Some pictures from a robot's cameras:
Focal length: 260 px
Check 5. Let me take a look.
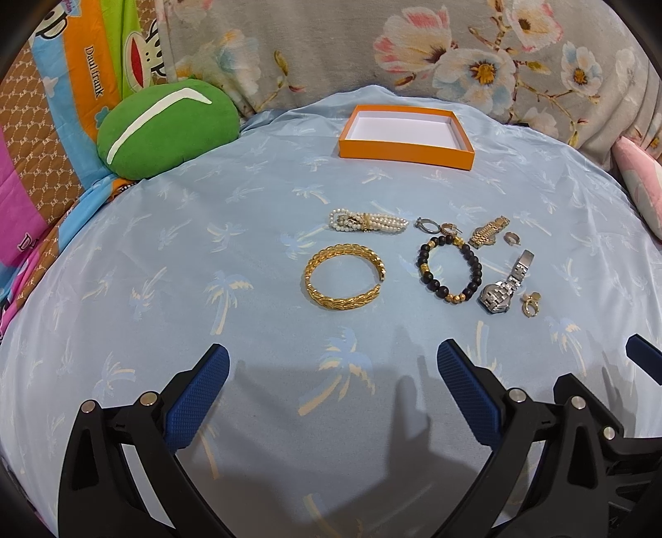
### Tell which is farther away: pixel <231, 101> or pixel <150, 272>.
pixel <231, 101>

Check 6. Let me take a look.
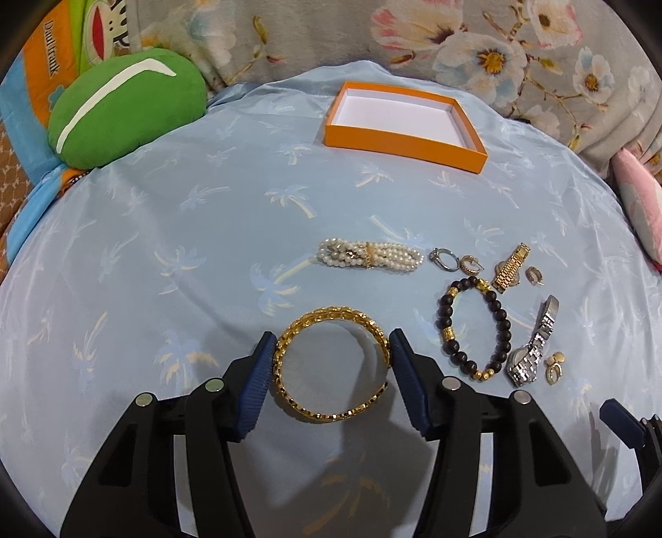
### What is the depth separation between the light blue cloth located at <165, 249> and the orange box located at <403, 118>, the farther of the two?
18.0 cm

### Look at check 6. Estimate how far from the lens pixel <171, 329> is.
12.7 cm

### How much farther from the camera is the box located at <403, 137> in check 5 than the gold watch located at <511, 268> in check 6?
23.8 cm

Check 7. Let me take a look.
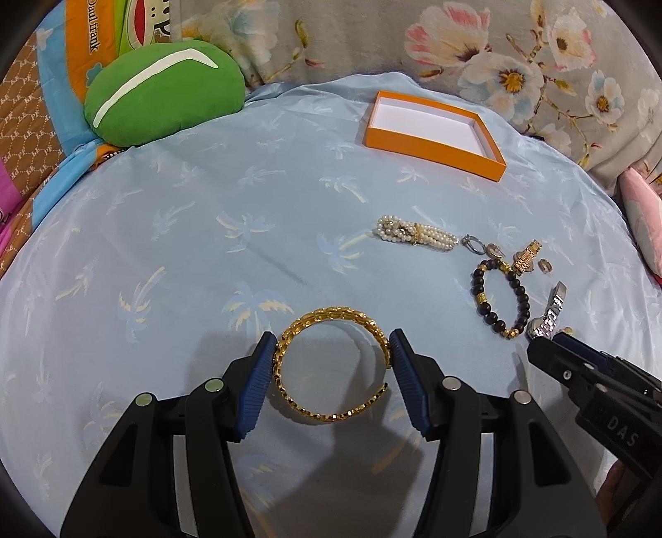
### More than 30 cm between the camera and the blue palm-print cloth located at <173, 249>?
no

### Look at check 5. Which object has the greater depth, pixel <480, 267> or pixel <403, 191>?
pixel <403, 191>

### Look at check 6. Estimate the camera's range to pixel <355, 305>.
14.6 cm

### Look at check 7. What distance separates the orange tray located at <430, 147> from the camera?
29.4 cm

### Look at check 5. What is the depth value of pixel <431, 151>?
32.0 cm

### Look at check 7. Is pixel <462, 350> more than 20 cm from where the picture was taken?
no

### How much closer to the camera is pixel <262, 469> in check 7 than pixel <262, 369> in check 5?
5.0 cm

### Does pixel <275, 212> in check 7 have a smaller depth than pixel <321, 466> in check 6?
no

